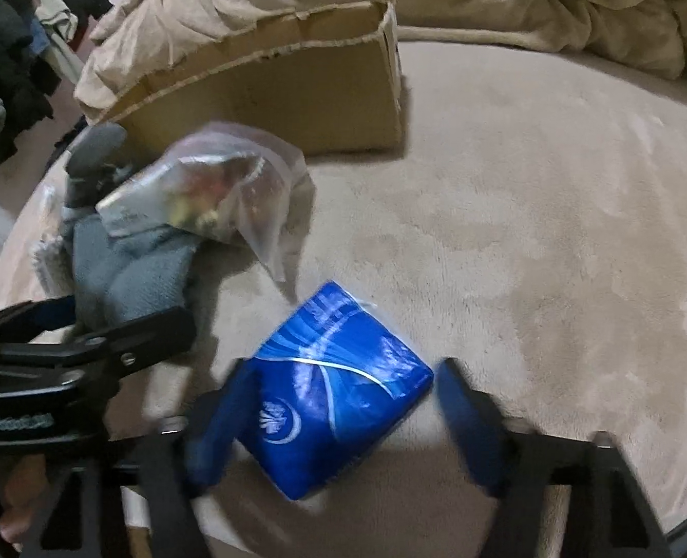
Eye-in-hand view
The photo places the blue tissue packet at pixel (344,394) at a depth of 9.9 cm.
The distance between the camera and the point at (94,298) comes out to 12.4 cm.
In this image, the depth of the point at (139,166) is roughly 18.0 cm.
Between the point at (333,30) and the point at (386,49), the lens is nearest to the point at (386,49).
